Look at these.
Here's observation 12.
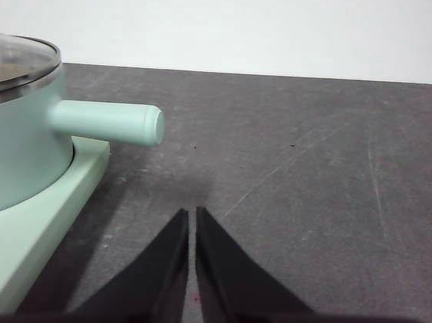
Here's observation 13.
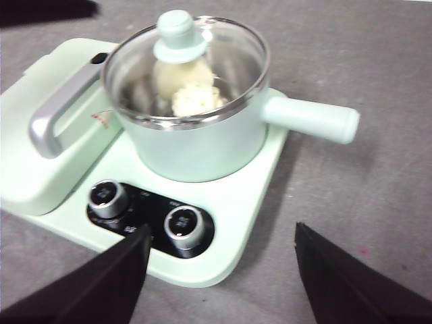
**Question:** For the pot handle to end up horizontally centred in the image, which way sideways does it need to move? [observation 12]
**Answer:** right

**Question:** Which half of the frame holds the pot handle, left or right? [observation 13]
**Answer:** right

